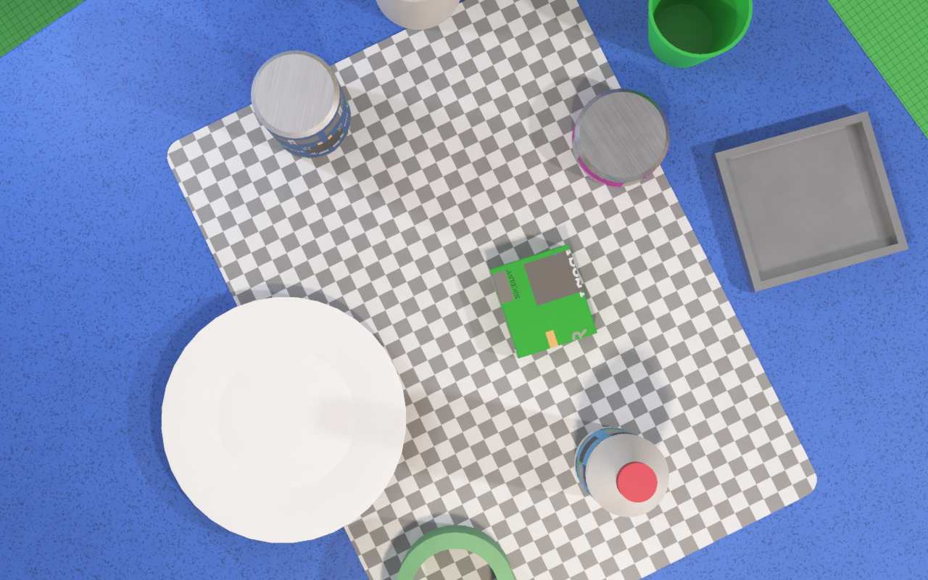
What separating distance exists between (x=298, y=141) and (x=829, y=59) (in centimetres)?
49.5

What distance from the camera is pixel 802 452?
1102 mm

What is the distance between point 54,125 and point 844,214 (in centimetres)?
73.0

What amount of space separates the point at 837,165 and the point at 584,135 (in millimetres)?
238

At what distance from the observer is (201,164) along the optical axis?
1.118 meters

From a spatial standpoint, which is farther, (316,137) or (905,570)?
(905,570)

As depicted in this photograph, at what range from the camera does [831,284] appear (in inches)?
43.78

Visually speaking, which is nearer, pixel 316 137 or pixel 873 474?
pixel 316 137

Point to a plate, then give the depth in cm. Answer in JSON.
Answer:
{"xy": [283, 420], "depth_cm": 110.0}

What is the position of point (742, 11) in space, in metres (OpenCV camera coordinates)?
(0.240, -0.240, 1.050)

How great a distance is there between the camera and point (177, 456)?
108.4 cm

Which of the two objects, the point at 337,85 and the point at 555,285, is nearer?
the point at 337,85

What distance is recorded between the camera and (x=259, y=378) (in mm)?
1102

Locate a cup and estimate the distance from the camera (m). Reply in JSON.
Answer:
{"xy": [695, 28], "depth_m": 1.122}

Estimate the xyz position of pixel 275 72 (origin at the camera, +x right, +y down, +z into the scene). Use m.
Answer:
(-0.157, -0.181, 1.011)

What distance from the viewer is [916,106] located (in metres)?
1.987

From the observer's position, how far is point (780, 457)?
1.102m

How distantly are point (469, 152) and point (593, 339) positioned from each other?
205 millimetres

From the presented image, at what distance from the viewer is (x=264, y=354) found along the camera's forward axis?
110.4cm
